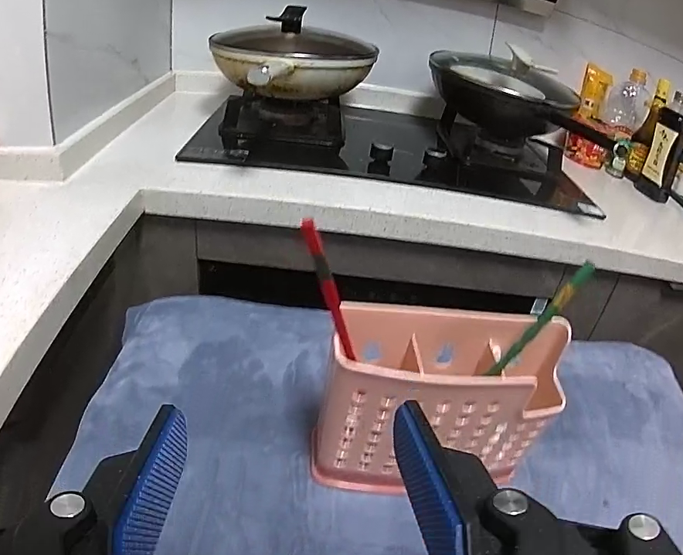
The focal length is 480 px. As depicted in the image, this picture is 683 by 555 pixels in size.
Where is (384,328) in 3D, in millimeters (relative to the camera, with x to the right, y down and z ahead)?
(31, 37, 342)

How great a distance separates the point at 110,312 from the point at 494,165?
2.353 ft

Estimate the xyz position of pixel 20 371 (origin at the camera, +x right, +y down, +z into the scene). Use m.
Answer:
(-0.287, 0.085, 0.352)

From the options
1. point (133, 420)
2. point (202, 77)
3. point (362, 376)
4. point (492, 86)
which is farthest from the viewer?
point (202, 77)

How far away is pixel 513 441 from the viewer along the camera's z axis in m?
0.34

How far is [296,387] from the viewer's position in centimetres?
44.7

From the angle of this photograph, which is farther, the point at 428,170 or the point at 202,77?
the point at 202,77

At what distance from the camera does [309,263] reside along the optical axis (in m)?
0.72

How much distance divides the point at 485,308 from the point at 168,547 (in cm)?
62.1

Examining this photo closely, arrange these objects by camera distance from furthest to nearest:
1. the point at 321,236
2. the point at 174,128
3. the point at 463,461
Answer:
the point at 174,128
the point at 321,236
the point at 463,461

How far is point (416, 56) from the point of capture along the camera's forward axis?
107.1 centimetres

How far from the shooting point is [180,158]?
0.71 meters

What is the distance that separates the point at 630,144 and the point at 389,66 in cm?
64.4

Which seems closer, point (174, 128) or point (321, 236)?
point (321, 236)

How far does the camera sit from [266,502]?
34.4cm

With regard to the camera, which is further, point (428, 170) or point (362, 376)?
point (428, 170)

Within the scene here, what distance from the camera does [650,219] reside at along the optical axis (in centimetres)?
84.7

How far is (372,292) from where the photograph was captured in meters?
0.75

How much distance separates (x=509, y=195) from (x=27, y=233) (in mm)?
736

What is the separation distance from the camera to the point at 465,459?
0.10 metres

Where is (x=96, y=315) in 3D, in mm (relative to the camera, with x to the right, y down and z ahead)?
(-309, 48, 545)

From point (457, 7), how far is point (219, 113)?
62.7 centimetres

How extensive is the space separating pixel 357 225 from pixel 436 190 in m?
0.17
